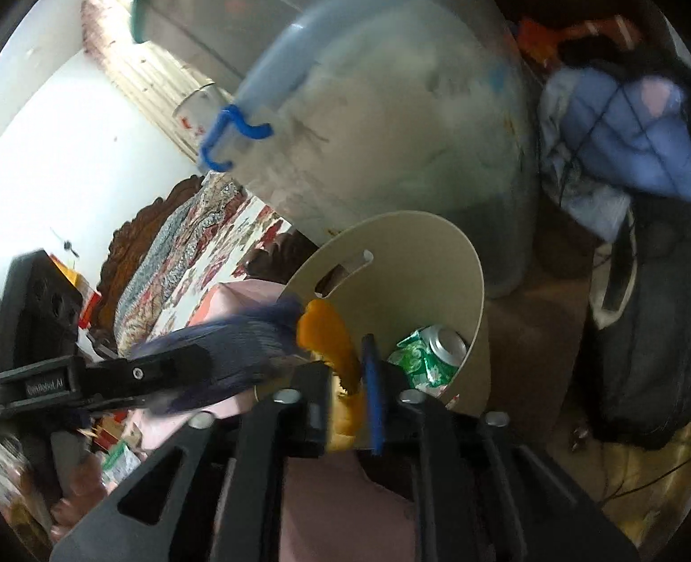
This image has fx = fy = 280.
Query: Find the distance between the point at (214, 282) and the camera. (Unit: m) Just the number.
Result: 0.800
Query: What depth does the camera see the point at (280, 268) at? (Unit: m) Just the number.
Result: 0.566
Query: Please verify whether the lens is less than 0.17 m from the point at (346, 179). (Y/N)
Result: N.
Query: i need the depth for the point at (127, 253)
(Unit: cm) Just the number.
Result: 176.6
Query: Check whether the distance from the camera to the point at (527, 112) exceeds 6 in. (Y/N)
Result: Y.
